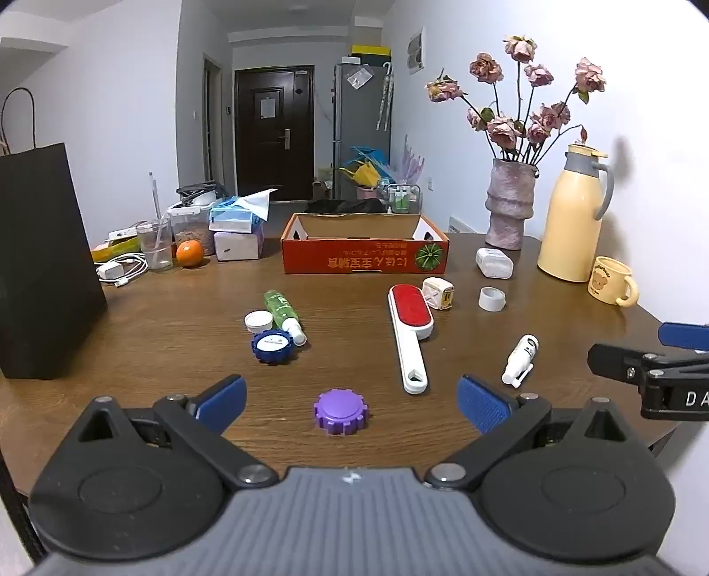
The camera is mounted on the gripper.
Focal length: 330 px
**the depth at the spot at <507, 250>?**
31.7 inches.

**What's the depth to the spot at <510, 110>?**
42.3 inches, roughly.

**The spot at <514, 375> and the spot at <238, 441>: distance?**
Just about 12.2 inches.

**what is distance of the spot at <210, 193> to the camera**
Somewhere near 27.3 inches.

**what is distance of the spot at <159, 113> to the camera**
Estimated at 84.7 inches.

